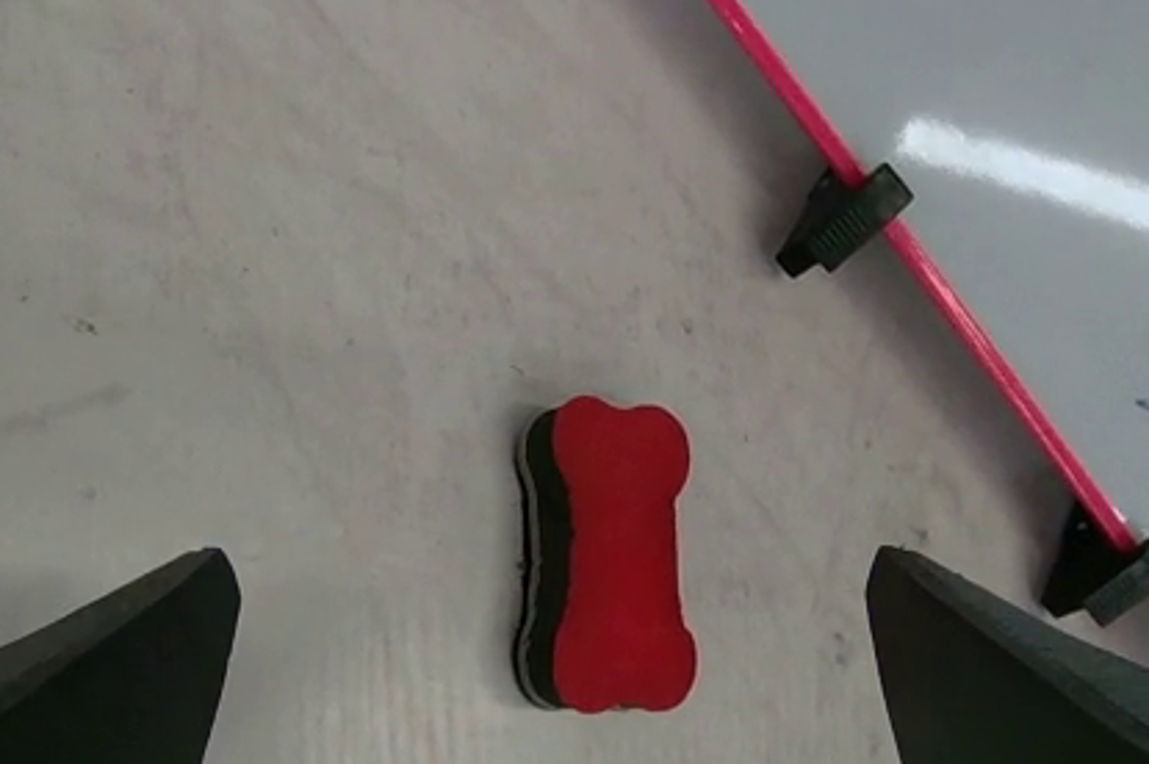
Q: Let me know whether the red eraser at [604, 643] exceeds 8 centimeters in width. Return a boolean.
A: False
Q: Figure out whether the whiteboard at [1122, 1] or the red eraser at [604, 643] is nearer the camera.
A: red eraser
